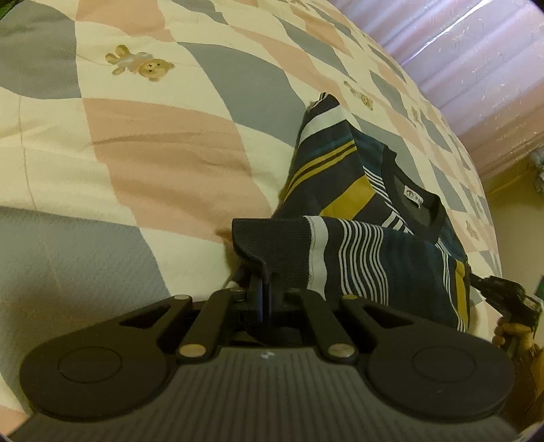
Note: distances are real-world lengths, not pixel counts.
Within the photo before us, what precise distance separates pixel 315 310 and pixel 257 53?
0.310 metres

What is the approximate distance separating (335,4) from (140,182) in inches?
62.32

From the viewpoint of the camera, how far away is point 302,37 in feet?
1.279

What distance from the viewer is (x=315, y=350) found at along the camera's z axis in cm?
6.2

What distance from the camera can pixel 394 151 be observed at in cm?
38.8

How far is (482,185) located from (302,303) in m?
2.222

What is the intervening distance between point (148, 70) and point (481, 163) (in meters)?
2.123

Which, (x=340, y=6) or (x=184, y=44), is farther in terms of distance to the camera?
(x=340, y=6)

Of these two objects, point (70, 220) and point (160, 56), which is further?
point (160, 56)

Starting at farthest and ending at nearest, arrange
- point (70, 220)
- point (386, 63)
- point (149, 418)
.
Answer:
1. point (386, 63)
2. point (70, 220)
3. point (149, 418)

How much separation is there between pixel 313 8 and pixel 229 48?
0.475 m

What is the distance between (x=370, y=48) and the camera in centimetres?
62.7

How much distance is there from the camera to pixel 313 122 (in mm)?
258

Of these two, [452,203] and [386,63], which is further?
[386,63]

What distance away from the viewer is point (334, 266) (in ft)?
0.629

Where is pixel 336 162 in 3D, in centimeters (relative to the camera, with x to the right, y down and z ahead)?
(7.2, -6.0, 25.9)

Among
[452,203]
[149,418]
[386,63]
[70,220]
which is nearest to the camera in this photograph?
[149,418]

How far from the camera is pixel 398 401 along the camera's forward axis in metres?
0.039

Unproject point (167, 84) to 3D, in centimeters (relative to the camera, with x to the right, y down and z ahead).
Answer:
(-8.8, -11.7, 18.9)

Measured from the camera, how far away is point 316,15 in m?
0.479

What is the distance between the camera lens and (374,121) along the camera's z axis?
389 mm

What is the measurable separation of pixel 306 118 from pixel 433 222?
0.276 m

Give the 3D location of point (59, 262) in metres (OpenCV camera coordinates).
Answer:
(-0.115, 0.024, 0.103)
